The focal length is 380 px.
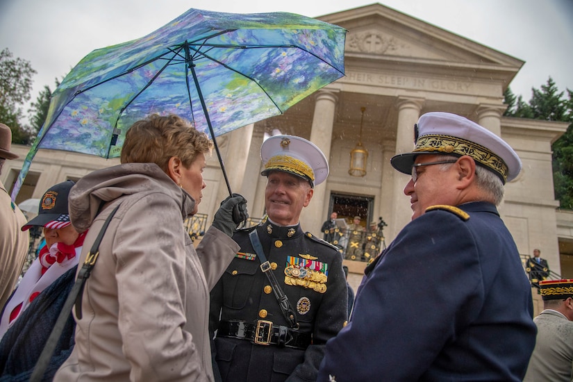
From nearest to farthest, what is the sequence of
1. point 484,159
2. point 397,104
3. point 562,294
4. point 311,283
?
point 484,159
point 311,283
point 562,294
point 397,104

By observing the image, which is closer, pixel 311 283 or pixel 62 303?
pixel 62 303

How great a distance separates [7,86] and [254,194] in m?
22.0

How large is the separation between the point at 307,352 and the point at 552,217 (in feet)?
62.5

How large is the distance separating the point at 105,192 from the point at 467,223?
147cm

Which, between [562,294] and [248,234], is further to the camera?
[562,294]

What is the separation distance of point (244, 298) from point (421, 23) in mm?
17517

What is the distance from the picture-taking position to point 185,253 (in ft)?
5.63

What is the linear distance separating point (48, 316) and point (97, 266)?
0.50 m

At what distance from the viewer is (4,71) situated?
27.0m

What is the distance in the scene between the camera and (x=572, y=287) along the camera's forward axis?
15.2 feet

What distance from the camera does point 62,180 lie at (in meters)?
20.8

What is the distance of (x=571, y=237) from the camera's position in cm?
1850

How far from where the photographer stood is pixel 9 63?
2723 centimetres

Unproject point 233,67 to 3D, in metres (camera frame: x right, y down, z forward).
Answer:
(-0.42, -0.97, 2.94)

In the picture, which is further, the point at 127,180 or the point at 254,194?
the point at 254,194

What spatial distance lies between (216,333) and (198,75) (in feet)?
6.29

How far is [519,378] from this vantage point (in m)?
1.36

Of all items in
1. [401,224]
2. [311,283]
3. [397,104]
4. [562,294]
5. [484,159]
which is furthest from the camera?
[397,104]

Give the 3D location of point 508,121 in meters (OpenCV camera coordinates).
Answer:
(10.68, -3.33, 18.20)

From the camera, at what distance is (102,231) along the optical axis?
4.96 ft

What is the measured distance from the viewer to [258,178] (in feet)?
61.0

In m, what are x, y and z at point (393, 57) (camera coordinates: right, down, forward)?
(4.55, -5.65, 16.05)
